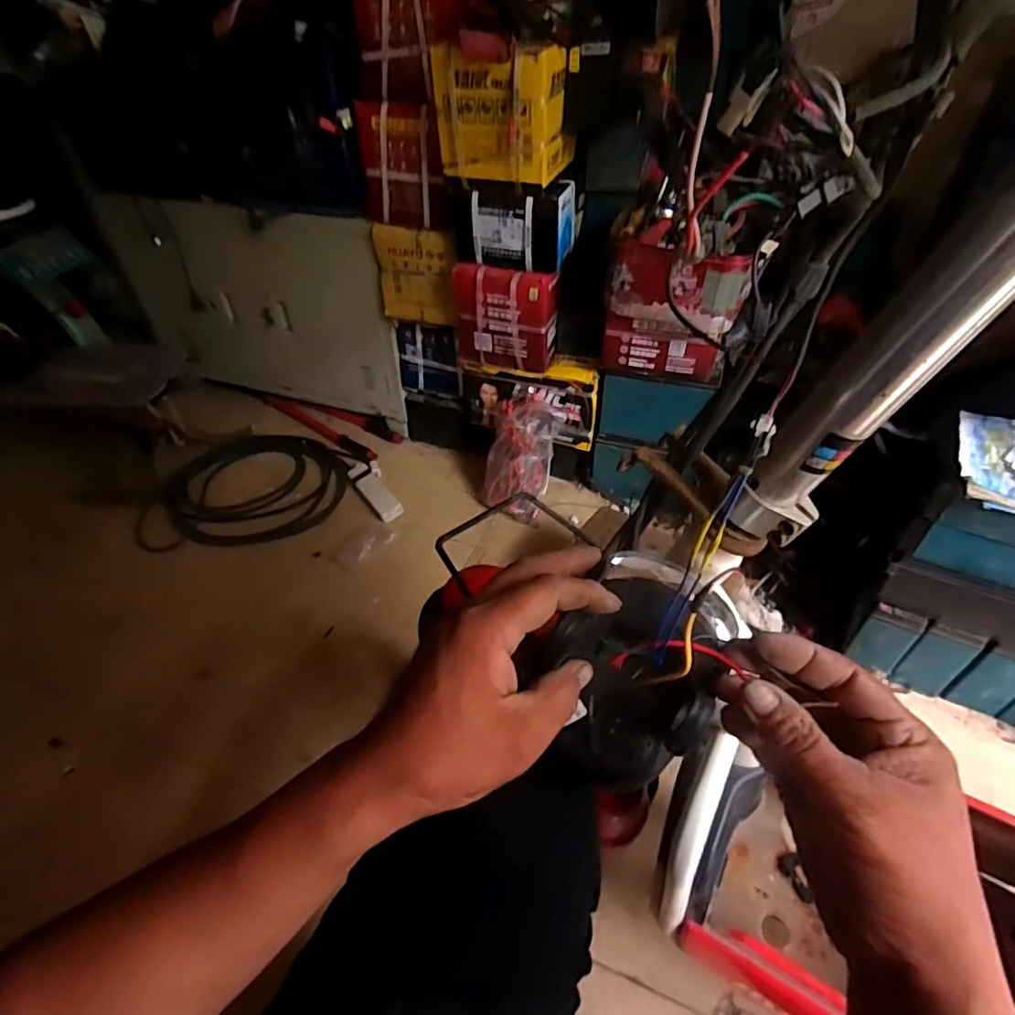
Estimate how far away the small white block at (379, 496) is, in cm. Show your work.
Endpoints: (356, 463), (393, 520)
Physical size ≈ 16.3 cm
Size in pixels = sqrt((393 - 356)^2 + (520 - 463)^2) = 68 px
Focal length ≈ 560 px
Depth = focal length * physical size / size in pixels = 560 * 16.3 / 68 = 134.2 cm
